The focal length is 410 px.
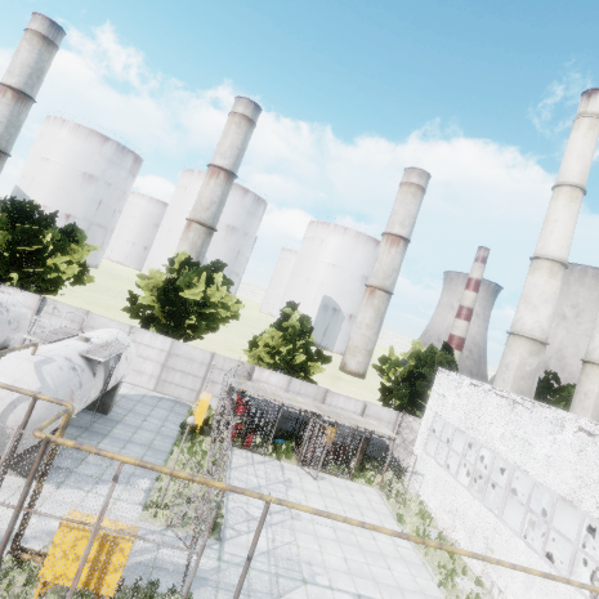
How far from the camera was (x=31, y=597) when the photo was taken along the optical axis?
11.0 meters

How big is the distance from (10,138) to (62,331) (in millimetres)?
72119

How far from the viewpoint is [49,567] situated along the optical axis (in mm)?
10630

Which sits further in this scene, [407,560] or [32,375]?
[407,560]

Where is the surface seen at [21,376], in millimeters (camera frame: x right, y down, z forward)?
(-8879, 2394, 13986)

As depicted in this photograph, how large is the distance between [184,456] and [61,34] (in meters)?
85.3

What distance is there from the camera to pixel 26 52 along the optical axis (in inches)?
2768

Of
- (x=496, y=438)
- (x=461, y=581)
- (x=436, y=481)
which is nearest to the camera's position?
(x=461, y=581)

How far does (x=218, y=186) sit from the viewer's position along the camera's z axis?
74178 mm

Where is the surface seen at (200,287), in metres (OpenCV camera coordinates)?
(-7.35, -1.01, 31.35)

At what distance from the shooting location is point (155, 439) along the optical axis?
22.1 meters

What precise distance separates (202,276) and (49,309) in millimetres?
10250

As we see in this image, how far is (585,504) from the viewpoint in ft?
49.9

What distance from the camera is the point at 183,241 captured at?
243 feet

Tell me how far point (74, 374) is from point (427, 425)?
20996 mm

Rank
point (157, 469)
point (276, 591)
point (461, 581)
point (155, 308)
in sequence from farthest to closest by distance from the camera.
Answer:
point (155, 308)
point (461, 581)
point (276, 591)
point (157, 469)

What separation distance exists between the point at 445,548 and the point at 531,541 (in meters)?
18.5

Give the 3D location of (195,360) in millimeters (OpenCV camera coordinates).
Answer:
(-7197, 4075, 29709)

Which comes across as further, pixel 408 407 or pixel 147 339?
pixel 408 407

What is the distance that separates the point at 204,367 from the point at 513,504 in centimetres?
2126

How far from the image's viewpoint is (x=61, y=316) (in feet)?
94.6

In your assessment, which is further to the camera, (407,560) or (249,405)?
(249,405)

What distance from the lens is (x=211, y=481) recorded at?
9.43 metres
